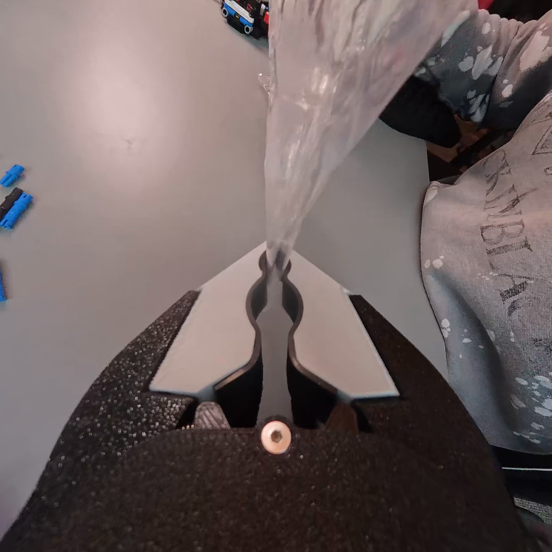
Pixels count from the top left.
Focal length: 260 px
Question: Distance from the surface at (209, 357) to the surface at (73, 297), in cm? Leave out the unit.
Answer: 12.5

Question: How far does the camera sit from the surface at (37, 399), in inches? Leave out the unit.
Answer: 5.1

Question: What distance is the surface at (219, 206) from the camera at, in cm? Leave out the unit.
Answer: 21.0

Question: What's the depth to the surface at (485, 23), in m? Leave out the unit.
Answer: 0.311

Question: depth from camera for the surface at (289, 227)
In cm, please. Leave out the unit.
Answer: 9.0

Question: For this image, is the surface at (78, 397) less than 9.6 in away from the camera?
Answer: Yes.

